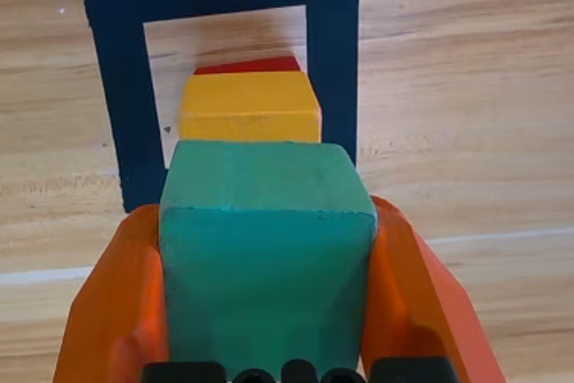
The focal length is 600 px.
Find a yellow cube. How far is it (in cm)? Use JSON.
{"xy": [226, 107], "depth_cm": 16.9}
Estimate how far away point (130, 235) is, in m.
0.124
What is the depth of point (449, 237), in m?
0.275
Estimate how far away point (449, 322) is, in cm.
9.8
